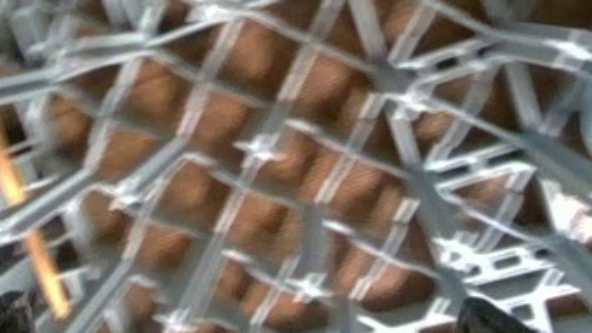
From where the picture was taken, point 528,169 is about 279 millimetres away.
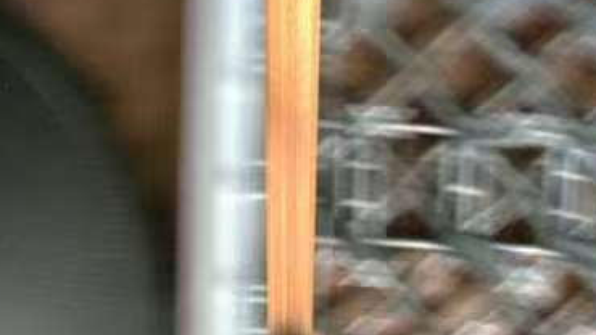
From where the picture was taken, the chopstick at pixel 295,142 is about 83 millimetres away.
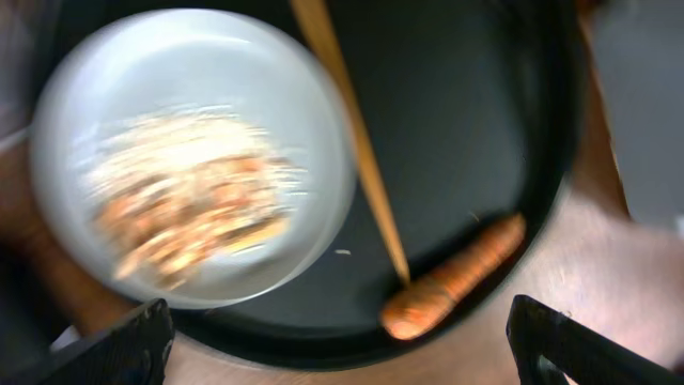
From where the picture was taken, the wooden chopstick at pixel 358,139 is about 249 millimetres away.
